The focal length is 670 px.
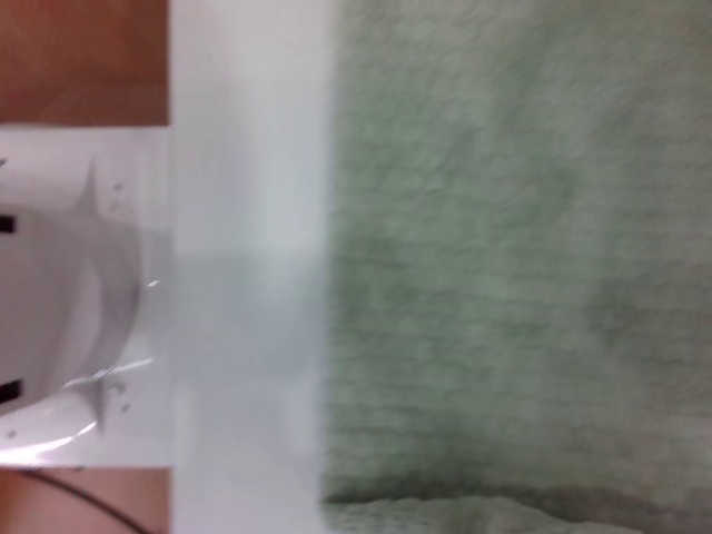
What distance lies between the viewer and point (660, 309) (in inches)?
9.73

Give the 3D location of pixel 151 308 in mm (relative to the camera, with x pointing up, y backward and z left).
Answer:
(-15, -260, 81)

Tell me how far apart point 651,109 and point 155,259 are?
19.2 centimetres

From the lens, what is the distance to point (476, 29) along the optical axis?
0.247 metres

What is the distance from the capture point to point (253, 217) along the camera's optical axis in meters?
0.257

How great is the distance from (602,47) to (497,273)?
0.090 meters

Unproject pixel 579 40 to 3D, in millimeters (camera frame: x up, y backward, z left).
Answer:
(83, -246, -78)

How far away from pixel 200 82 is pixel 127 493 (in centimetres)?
16.1

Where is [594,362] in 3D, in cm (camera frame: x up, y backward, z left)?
(-3.4, -24.9, -8.5)

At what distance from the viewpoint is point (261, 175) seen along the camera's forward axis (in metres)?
0.256

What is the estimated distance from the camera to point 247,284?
257 mm

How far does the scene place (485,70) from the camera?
0.813 feet

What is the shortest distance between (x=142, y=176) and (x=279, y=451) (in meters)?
0.117

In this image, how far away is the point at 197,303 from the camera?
0.849ft

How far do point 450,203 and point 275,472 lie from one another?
0.122 m

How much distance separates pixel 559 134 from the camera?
0.812 feet

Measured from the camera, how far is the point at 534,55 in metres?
0.247

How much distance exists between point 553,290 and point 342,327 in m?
0.080
